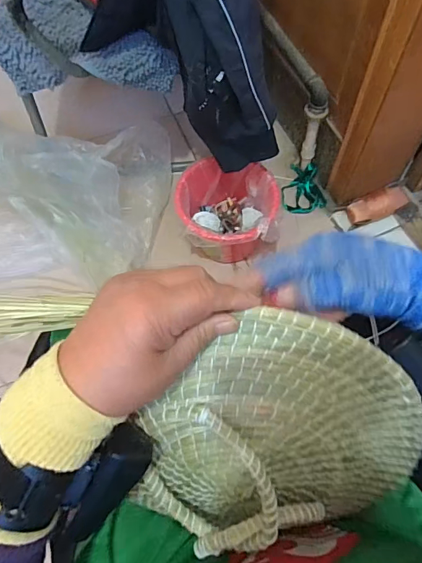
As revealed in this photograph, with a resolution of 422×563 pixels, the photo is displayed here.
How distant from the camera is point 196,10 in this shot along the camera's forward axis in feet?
1.803

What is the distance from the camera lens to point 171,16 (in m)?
0.554

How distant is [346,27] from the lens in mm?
730

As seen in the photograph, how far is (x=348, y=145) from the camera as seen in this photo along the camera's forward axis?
34.00 inches

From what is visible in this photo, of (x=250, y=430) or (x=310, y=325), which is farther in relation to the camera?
(x=250, y=430)

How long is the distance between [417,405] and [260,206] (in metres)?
0.674

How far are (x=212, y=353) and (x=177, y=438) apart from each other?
2.96 inches

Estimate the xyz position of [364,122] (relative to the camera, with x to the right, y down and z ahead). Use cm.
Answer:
(31.3, -32.9, 79.0)

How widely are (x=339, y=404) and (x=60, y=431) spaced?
0.617 feet

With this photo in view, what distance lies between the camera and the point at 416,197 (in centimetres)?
104.4

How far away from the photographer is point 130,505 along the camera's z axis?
0.442 metres

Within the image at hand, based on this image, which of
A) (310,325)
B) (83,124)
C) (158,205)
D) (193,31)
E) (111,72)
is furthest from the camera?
(83,124)

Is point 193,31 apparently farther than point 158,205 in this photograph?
No

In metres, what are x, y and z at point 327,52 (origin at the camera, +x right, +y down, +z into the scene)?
(0.257, -0.508, 0.829)

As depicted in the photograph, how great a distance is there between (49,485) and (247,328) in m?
0.146

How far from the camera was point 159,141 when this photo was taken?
1026 millimetres

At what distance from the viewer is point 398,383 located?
0.310m

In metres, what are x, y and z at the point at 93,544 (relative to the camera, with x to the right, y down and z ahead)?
(-0.107, 0.234, 0.428)

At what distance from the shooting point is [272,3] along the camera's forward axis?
93.1 cm

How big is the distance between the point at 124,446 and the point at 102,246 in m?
0.689

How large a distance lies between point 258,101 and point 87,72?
1.035 feet

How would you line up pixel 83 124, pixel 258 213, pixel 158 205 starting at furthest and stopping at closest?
pixel 83 124 → pixel 158 205 → pixel 258 213

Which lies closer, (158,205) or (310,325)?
(310,325)
